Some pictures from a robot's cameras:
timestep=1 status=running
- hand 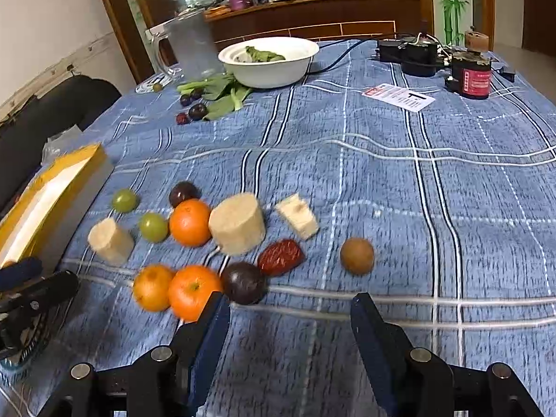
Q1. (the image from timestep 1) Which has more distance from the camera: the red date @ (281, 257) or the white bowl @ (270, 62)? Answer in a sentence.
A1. Comparing how far the white bowl @ (270, 62) and the red date @ (281, 257) are from the camera, the farther is the white bowl.

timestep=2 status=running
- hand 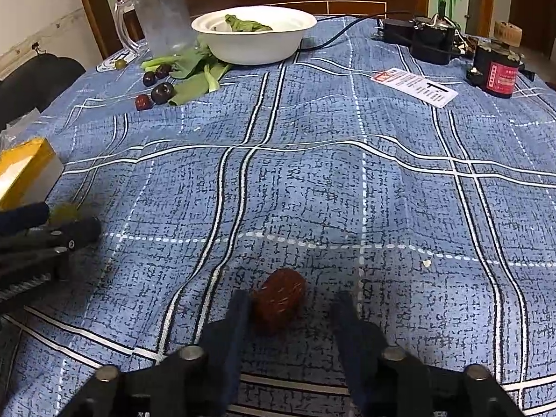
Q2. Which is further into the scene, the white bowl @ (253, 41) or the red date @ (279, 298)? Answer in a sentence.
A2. Seen from the camera, of the white bowl @ (253, 41) and the red date @ (279, 298) the further one is the white bowl.

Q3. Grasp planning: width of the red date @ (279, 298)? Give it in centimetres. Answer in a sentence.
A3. The red date @ (279, 298) measures 2.0 centimetres across.

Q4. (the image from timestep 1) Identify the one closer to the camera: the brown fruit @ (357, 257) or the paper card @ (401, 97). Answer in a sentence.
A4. Looking at the brown fruit @ (357, 257) and the paper card @ (401, 97), what sits nearer the lens is the brown fruit.

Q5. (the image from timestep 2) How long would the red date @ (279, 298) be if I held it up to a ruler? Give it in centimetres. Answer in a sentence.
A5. The estimated length of the red date @ (279, 298) is 3.0 centimetres.

